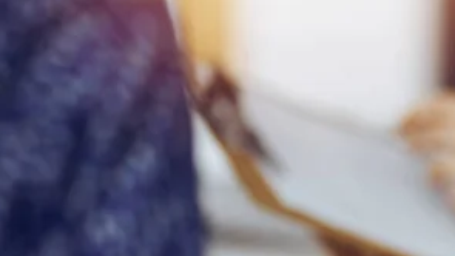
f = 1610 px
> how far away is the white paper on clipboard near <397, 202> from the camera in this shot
102.9 centimetres
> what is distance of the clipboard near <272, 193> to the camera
94.3 centimetres
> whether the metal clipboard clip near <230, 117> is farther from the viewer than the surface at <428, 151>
Nope
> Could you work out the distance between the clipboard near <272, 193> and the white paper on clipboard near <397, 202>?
11.5 centimetres
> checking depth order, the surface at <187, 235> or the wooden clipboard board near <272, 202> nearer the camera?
The surface at <187, 235>
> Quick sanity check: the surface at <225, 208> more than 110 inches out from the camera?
Nope
